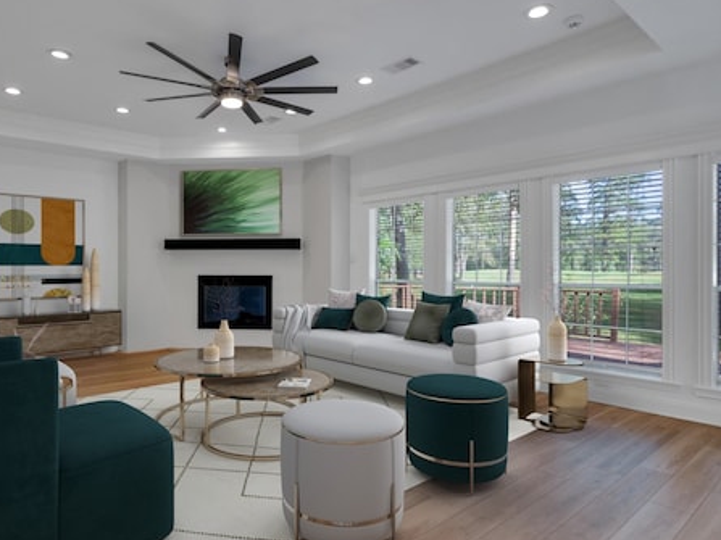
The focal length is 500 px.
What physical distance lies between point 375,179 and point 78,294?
420 cm

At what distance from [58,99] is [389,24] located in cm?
357

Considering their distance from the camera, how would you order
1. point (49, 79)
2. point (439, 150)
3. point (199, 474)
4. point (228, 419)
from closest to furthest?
point (199, 474), point (228, 419), point (49, 79), point (439, 150)

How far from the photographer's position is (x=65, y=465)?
173 centimetres

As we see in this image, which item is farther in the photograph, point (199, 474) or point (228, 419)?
point (228, 419)

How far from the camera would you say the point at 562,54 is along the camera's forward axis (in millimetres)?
4249

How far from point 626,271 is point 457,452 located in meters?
2.72

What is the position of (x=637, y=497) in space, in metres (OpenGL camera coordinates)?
(1.40, -1.17, -2.77)

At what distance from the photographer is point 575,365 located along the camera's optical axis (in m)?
4.16

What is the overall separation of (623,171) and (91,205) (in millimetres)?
6175

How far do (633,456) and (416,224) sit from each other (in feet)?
11.2

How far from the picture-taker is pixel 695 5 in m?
3.22

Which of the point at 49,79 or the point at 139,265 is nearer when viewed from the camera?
the point at 49,79

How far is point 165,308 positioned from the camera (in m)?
6.83

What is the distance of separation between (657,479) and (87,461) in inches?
117

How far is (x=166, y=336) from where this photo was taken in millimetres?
6844

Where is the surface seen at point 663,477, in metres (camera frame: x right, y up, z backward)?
(1.67, -1.17, -3.04)

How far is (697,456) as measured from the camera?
3399mm

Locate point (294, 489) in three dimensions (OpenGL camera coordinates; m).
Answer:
(-0.28, -0.92, -2.07)

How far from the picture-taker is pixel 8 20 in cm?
330

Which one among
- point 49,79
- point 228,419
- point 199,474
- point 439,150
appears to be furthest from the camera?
point 439,150

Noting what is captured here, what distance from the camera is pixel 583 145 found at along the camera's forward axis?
473cm

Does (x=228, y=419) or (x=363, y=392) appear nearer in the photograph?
(x=228, y=419)
